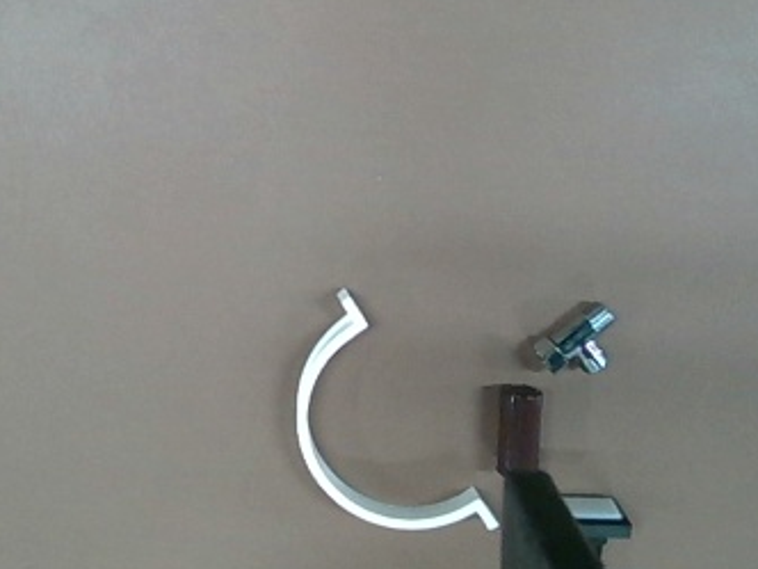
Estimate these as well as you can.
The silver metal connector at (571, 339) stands 2 cm high.
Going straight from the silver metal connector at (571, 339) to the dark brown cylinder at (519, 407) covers 6 cm.
